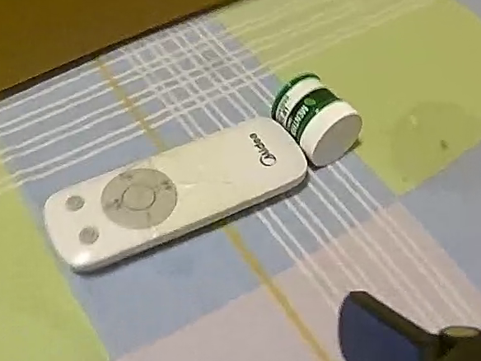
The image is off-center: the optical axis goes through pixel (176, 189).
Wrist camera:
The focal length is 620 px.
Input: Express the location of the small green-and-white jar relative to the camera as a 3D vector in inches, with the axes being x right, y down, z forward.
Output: (2.8, -0.5, 10.3)
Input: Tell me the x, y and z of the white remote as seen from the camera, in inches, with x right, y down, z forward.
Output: (0.3, 0.8, 10.0)
